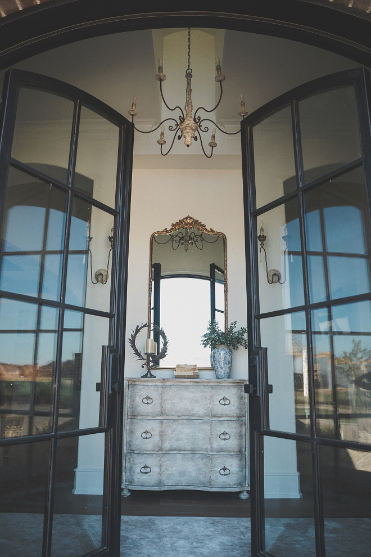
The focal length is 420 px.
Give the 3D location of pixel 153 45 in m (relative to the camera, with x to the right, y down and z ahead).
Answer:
(-0.22, -1.64, 2.94)

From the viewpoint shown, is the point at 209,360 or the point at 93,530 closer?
the point at 93,530

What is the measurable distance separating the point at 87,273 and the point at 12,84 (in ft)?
3.32

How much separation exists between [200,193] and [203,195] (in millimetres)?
37

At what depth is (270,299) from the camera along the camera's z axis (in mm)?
2371

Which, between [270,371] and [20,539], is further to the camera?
[270,371]

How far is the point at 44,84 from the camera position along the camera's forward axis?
2199mm

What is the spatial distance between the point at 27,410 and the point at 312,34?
7.26ft

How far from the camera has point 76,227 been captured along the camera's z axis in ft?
7.47

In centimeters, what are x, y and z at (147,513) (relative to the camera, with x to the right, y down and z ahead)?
(-30, 187, 333)

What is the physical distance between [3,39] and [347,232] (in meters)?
1.86

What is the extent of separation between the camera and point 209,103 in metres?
4.06

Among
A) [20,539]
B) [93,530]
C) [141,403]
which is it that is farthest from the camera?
[141,403]

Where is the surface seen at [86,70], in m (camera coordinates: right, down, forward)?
(-0.73, -1.53, 3.06)

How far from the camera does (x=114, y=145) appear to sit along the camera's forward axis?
2.60 meters

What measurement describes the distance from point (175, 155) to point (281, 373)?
269cm

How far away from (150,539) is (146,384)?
52.1 inches

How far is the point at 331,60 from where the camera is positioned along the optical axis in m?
2.85

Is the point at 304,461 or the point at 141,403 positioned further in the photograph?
the point at 141,403

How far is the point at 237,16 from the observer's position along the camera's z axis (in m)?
1.99

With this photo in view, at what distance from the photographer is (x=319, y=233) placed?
7.02 feet

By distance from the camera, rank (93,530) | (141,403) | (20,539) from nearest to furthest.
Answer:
(20,539) → (93,530) → (141,403)

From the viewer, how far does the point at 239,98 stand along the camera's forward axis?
140 inches
